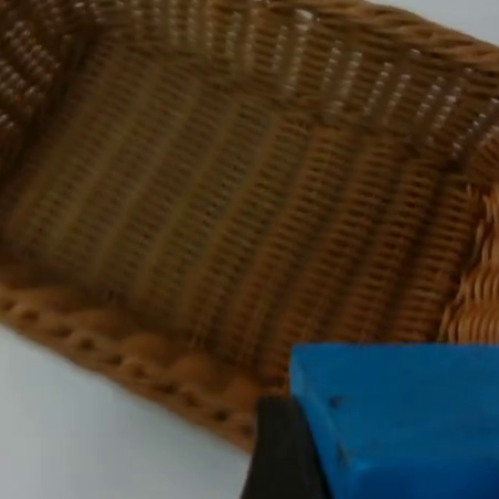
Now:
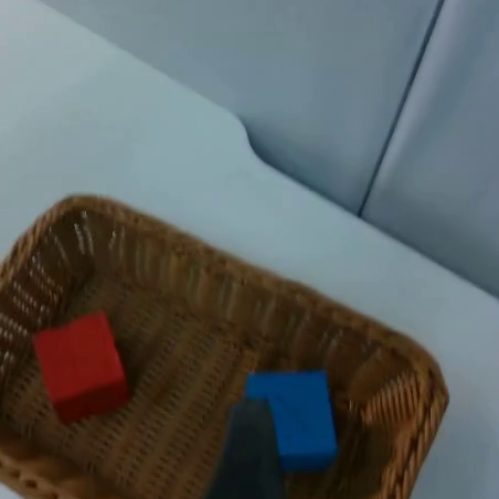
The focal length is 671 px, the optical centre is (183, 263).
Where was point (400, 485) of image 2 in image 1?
out of view
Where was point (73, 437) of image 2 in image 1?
[88, 257]
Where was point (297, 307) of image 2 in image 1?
[399, 46]
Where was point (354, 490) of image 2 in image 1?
[483, 302]
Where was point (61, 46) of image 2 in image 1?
out of view
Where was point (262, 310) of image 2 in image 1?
[341, 63]
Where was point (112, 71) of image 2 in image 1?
out of view
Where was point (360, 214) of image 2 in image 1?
out of view
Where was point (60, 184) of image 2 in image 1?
out of view
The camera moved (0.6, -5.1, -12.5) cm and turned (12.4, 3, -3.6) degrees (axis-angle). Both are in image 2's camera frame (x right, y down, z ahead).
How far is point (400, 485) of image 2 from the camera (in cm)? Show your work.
Same point in image 1: out of view, so can't triangulate
Estimated depth ≈ 37.4 cm
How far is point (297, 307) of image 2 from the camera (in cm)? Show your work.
Same point in image 1: (399, 46)
Lens distortion: small
Without the rotation = (399, 46) rotated by (-12.4, -3, 3.6) degrees = (361, 212)
Disparity in y = 212 - 307 = -95 px
Pixels from centre = 212 - 263 = -51 px
Depth = (focal length × move down - pixels from centre × move ahead) / disparity = (671 × (-5.1) - (-51) × (-12.5)) / (-95) = (-3422.1 - 637.5) / (-95) = -4059.6 / (-95) = 42.7 cm
